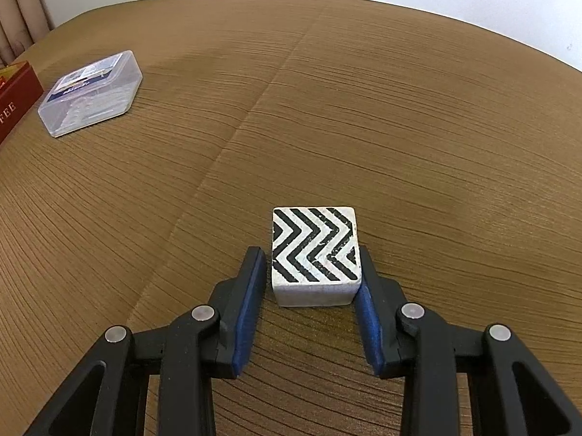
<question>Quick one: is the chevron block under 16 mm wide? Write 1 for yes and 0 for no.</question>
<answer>0</answer>
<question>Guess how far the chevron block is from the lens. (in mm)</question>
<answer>103</answer>
